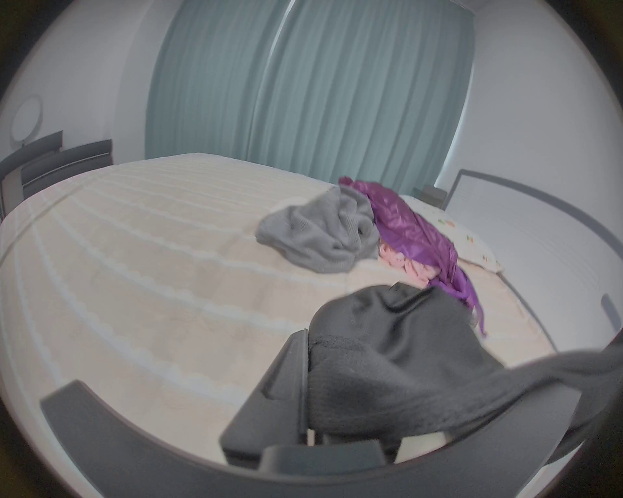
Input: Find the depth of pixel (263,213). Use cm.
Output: 37.4 centimetres
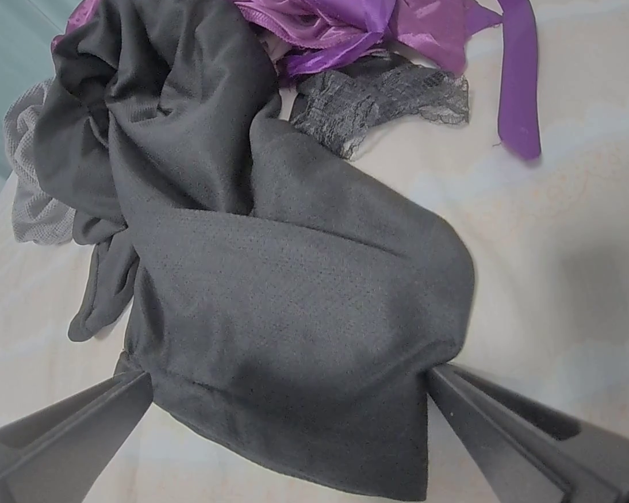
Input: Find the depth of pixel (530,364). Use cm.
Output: 7.7 centimetres
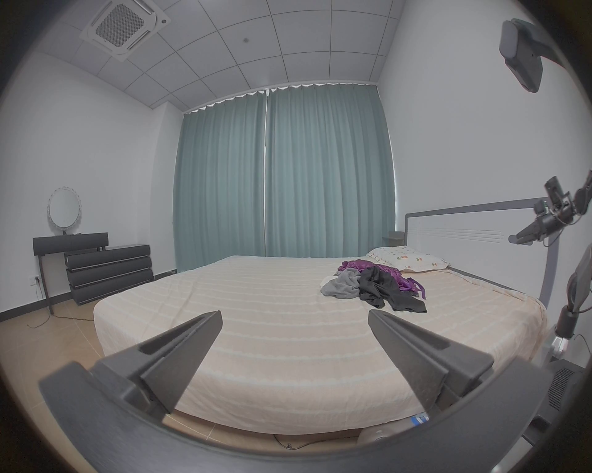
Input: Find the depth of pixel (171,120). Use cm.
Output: 189.7 centimetres
